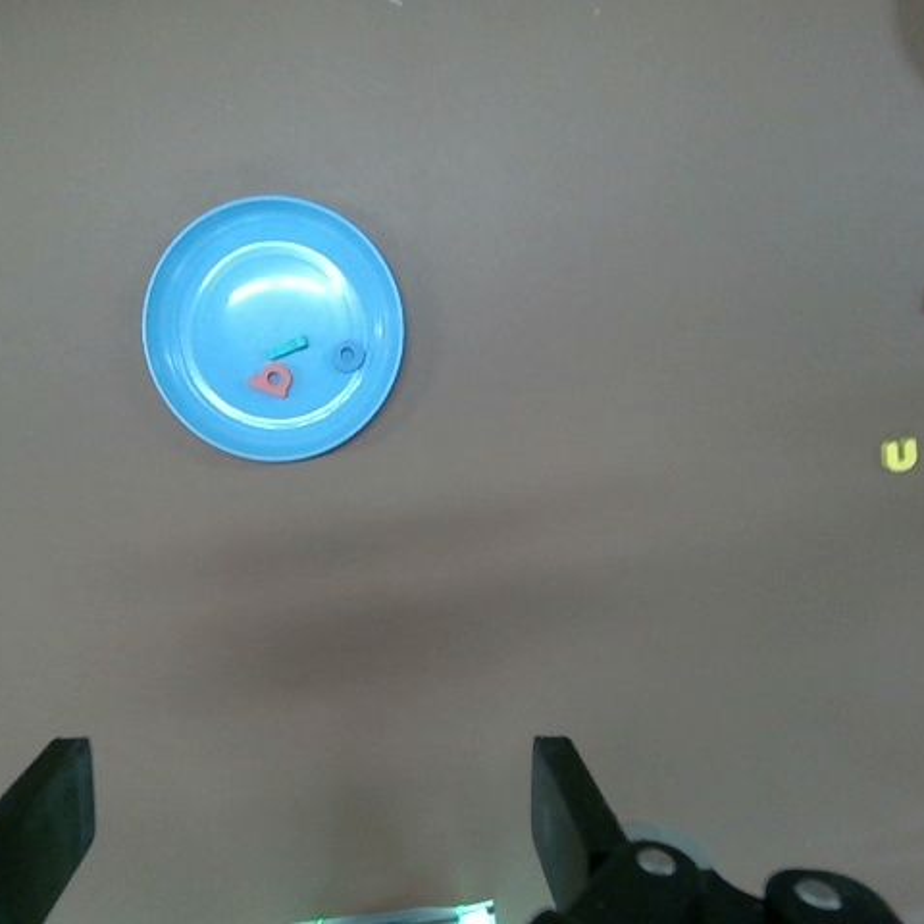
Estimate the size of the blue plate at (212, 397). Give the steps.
Real span ≈ 20.1 cm
Edges: (273, 197), (273, 462)
Span in the image = 462 - 197 = 265 px
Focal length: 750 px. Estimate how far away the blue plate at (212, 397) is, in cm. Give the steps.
Distance from the camera = focal length * real span / span in the image = 750 * 20.1 / 265 = 56.9 cm
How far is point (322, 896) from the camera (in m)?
0.670
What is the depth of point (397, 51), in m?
0.552
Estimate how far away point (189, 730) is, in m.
0.644
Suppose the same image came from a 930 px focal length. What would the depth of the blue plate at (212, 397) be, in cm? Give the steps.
Distance from the camera = focal length * real span / span in the image = 930 * 20.1 / 265 = 70.5 cm
